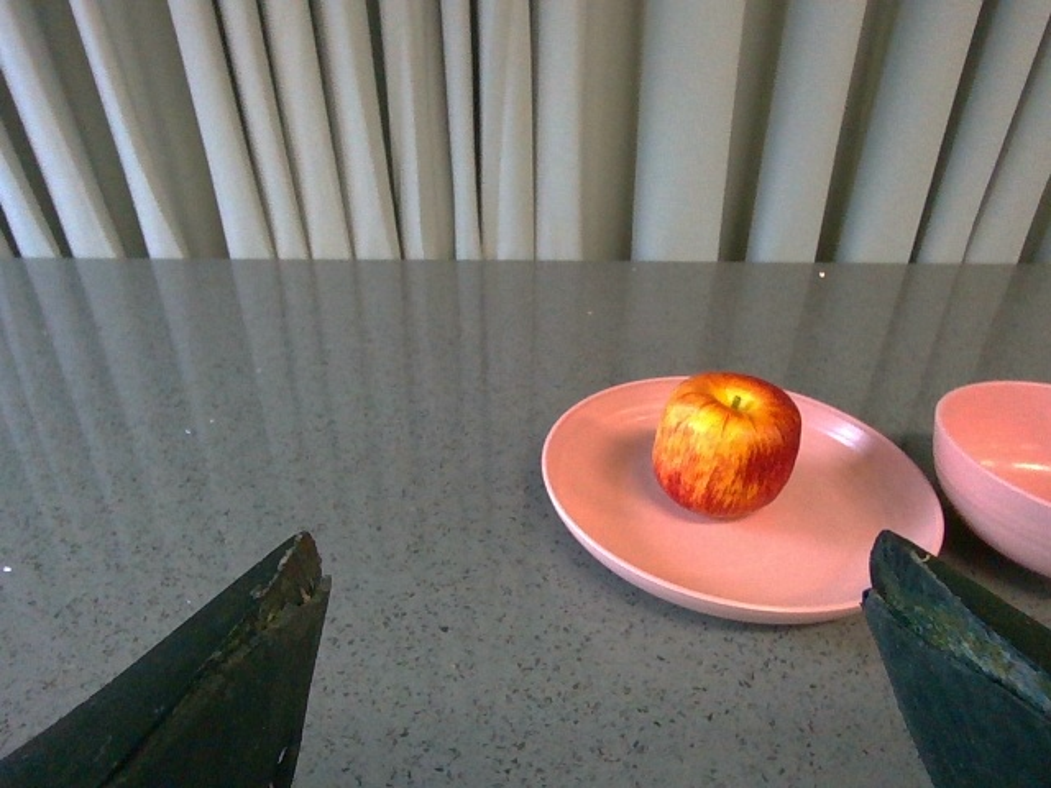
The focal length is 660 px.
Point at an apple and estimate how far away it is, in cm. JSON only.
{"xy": [728, 427], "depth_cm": 30.0}
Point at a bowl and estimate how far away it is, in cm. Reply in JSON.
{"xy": [994, 422], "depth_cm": 35.9}
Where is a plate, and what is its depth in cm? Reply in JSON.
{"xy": [790, 562], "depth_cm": 30.8}
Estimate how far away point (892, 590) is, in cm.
9.2
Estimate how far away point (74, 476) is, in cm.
37.2
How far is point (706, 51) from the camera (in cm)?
60.9
